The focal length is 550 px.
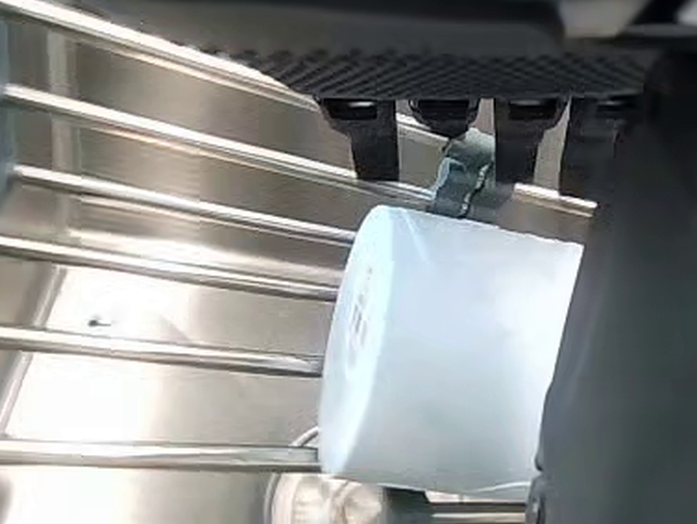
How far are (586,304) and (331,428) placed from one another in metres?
0.08

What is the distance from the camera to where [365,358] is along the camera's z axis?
11.8 cm

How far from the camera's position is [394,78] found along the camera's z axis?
0.228 ft

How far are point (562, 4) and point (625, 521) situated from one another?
0.06 m

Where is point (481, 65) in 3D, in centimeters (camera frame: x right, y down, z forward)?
(1.5, -2.3, 6.2)

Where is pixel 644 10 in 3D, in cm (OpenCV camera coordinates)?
(2.7, -2.3, 4.6)

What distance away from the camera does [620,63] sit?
5.5cm

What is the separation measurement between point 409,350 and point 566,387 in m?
0.05

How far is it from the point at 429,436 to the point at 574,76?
77mm

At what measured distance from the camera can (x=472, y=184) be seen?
15.0 centimetres

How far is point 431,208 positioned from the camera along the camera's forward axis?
15.8 cm

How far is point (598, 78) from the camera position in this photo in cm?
6.2

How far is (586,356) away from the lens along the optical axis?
2.46 inches

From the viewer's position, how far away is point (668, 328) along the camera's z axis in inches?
1.92

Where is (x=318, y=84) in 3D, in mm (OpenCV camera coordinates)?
(-4, -24, 77)

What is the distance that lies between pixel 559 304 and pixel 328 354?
63 mm

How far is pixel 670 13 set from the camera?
0.148 feet

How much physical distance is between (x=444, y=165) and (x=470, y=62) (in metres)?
0.09
